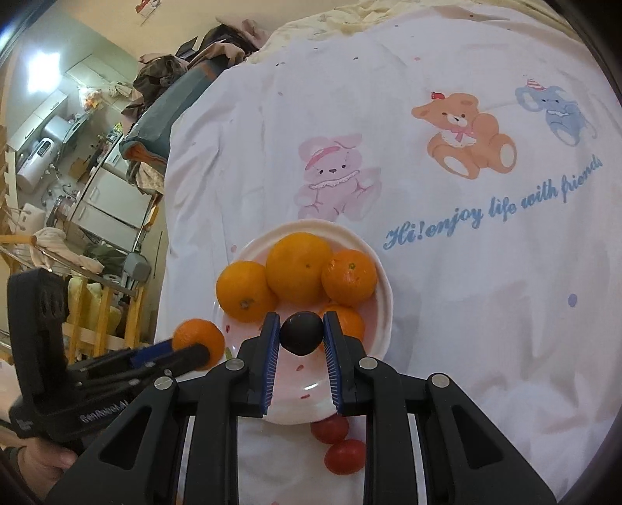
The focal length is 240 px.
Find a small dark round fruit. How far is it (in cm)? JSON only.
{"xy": [301, 333], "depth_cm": 11.5}
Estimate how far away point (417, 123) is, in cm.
22.1
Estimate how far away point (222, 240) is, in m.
0.32
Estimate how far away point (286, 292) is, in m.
0.20
